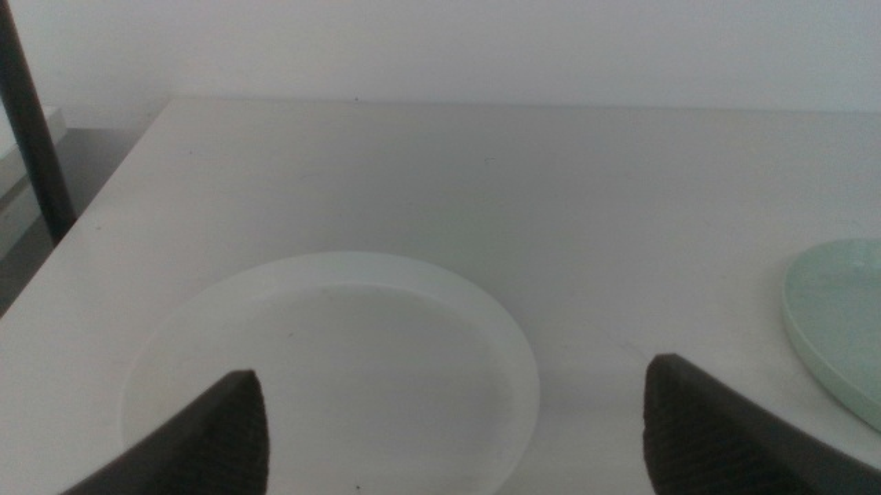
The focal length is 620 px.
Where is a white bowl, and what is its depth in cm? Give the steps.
Position in the image: (331, 359)
Edges: (132, 373), (537, 373)
Size in pixels = 537 - 132 = 405 px
Real size ~ 19.8 cm
Distance = focal length * real size / size in pixels = 620 * 19.8 / 405 = 30.3 cm
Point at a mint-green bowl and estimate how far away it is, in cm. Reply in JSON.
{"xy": [840, 330], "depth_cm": 37.0}
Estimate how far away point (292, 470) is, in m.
0.274
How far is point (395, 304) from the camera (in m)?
0.370
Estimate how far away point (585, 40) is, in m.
0.600
